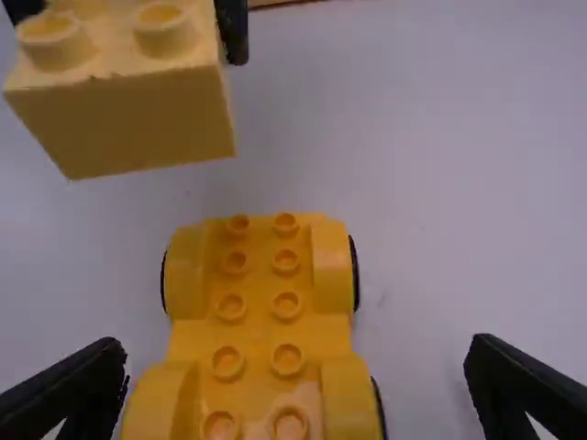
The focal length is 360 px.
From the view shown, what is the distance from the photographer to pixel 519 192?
16.5 cm

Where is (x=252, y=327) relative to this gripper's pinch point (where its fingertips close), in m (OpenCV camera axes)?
(-0.012, -0.006, 0.005)

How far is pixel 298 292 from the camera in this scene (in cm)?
10.3

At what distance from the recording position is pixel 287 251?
112 mm

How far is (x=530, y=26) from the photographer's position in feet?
0.987

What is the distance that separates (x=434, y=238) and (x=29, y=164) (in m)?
0.211

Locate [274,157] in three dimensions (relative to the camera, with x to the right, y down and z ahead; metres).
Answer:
(-0.011, -0.035, 0.190)

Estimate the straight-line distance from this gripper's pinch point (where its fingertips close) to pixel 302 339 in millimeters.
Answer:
4

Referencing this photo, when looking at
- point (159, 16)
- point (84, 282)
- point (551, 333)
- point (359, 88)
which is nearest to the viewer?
point (159, 16)

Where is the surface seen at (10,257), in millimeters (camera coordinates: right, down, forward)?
(-120, 14, 151)

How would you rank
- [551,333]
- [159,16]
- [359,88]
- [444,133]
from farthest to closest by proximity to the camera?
[359,88]
[444,133]
[551,333]
[159,16]

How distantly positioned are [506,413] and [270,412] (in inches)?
2.13

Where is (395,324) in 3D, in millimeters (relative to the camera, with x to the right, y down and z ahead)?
(35, 35, 124)

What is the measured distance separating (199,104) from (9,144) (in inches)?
8.45

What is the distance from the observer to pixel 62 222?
0.163 m

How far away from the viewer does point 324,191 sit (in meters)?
0.171

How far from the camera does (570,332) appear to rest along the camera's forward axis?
12.0 cm

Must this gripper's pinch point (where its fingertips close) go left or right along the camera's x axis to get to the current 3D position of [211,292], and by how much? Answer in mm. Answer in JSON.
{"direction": "left", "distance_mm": 25}

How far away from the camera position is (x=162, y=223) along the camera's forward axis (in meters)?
0.161

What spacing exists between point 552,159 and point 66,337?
0.757 feet

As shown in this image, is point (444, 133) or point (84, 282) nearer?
point (84, 282)

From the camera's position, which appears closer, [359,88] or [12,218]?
[12,218]

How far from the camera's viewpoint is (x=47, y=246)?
0.154 metres

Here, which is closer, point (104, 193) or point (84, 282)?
point (84, 282)

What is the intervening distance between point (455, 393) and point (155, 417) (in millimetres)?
85

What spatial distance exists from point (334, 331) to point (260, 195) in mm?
88

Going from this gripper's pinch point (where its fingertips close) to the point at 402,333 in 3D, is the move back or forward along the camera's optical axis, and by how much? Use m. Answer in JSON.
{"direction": "forward", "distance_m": 0.027}
